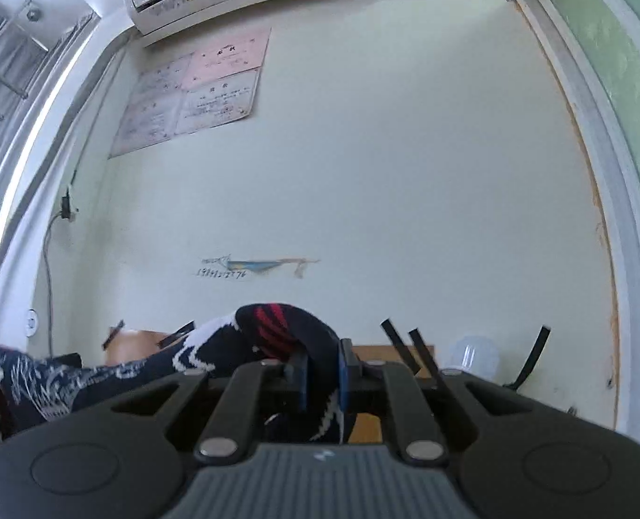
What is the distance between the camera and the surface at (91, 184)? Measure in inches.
40.7 in
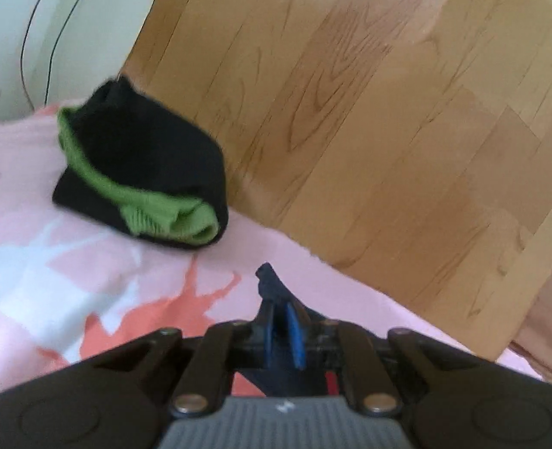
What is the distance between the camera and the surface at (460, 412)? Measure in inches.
2.0 in
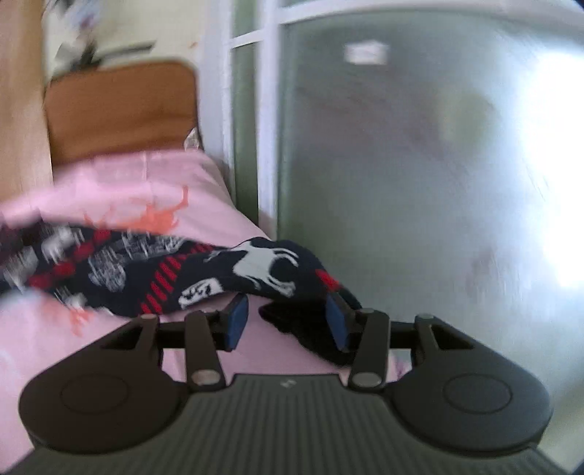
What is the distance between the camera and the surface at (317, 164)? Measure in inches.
14.0 in
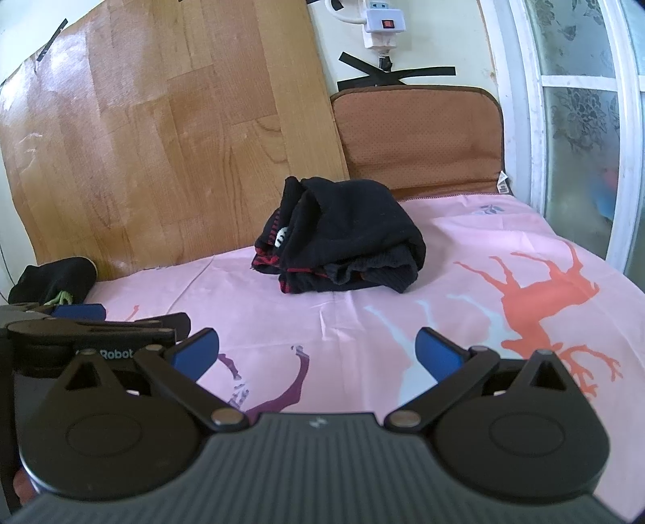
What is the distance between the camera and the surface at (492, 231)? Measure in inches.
14.0 in
